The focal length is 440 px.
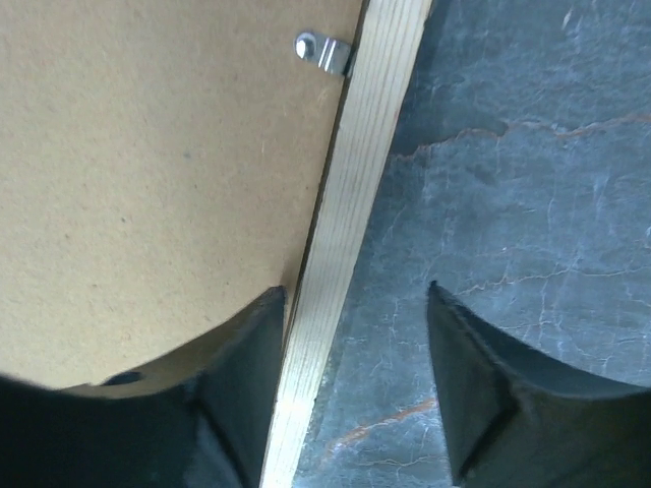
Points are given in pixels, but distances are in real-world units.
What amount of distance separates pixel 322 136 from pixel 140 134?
5.6 centimetres

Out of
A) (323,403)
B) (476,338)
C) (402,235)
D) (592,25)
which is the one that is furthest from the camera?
(323,403)

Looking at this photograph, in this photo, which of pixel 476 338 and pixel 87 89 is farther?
pixel 87 89

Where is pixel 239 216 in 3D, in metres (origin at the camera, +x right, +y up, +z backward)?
(-0.029, 0.010, -0.153)

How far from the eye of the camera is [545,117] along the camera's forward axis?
135 mm

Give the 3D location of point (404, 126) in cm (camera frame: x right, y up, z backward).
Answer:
(2.5, 3.8, -13.9)

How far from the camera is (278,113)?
137 mm

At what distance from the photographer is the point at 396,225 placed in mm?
155

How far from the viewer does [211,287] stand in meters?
0.166

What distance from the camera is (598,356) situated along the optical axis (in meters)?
0.176

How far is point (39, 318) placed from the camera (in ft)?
0.572

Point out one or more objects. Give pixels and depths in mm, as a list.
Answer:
- small metal clip (322, 51): 127 mm

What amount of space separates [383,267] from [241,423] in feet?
0.274

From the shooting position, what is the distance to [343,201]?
141 millimetres

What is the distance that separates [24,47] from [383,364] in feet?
0.532

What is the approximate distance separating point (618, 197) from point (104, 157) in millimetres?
173

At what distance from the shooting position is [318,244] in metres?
0.147

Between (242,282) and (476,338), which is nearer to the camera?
(476,338)
